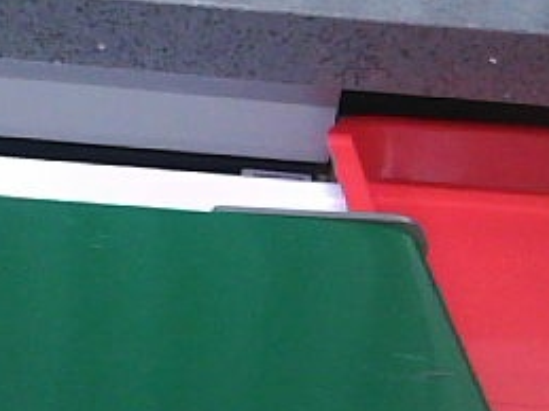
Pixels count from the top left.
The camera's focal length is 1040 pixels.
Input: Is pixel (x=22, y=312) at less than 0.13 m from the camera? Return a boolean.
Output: false
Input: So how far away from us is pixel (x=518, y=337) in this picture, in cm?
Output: 45.6 cm
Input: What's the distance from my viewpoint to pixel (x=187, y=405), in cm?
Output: 28.4 cm
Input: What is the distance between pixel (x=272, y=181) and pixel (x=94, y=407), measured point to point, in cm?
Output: 29.7 cm
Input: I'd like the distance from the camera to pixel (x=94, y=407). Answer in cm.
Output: 27.7 cm
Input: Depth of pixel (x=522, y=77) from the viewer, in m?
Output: 0.538 m
